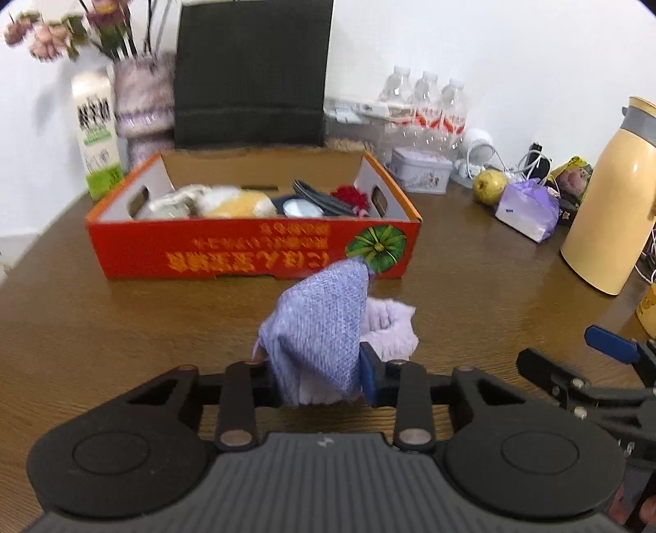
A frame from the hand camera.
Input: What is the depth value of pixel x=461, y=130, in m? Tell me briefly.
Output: About 0.553m.
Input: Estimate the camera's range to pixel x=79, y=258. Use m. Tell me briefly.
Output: Estimated at 0.297m.
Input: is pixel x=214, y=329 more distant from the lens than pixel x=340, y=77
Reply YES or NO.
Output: NO.
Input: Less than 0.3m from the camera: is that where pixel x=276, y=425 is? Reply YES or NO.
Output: YES.
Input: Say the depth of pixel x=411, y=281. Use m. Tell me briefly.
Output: Close to 0.321m.
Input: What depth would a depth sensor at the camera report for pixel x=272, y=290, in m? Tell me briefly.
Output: Pixel x=272, y=290 sits about 0.288m away.
